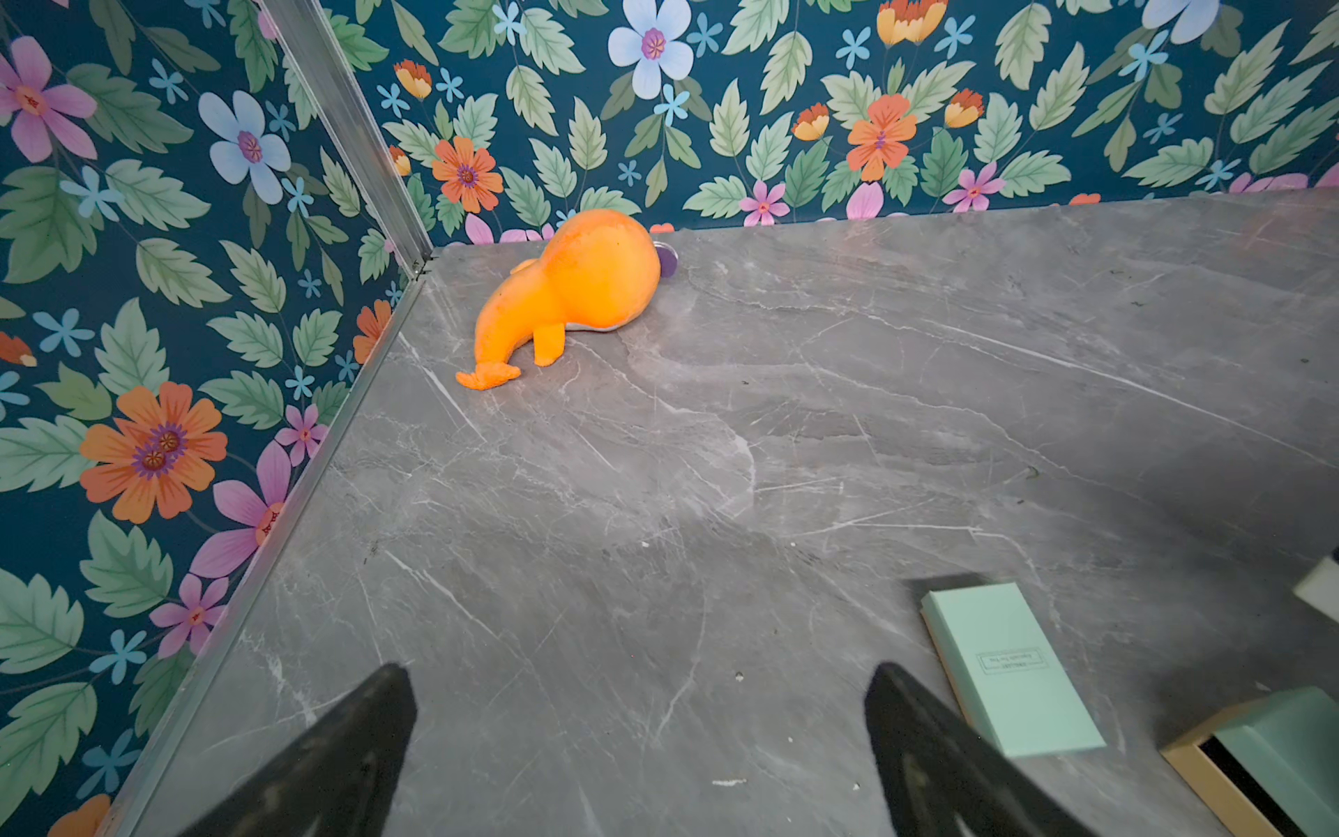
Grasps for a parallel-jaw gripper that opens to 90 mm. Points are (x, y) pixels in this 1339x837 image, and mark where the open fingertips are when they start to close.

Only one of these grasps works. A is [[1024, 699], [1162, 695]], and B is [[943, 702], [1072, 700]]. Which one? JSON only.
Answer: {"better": "B", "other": "finger_hits_object"}

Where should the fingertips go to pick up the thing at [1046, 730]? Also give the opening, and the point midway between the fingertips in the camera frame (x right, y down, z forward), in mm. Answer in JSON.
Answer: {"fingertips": [[953, 761], [1116, 740]], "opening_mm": 85, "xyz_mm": [206, 164, 250]}

